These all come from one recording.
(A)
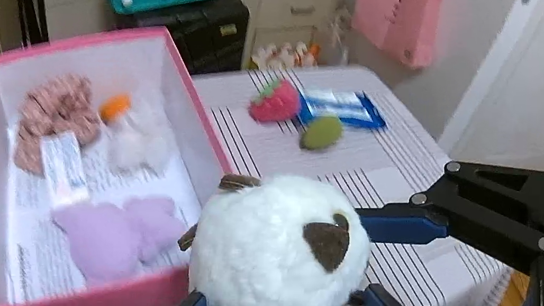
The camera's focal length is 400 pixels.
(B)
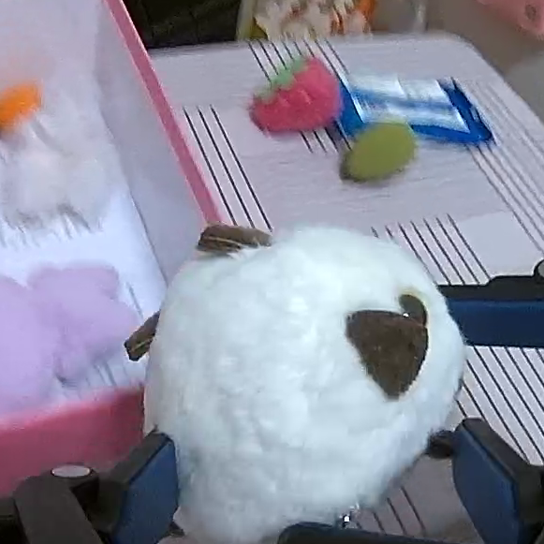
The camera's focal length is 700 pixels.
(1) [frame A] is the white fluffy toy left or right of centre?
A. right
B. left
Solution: B
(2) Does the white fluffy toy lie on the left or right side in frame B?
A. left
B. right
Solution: A
